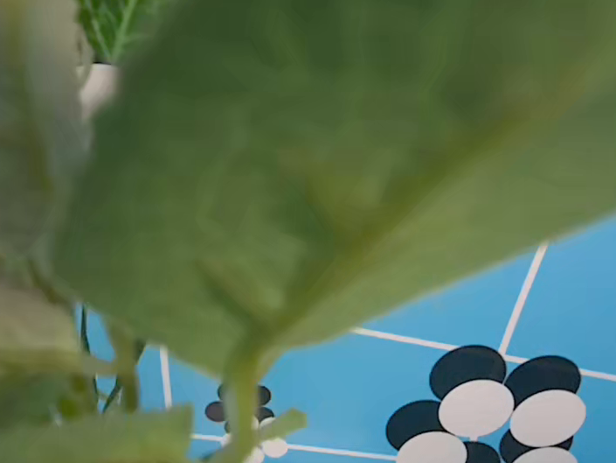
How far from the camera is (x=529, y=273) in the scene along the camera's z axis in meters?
0.454

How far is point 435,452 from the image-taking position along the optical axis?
1.724 ft

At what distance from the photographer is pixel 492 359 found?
48.7cm

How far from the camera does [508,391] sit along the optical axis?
505mm
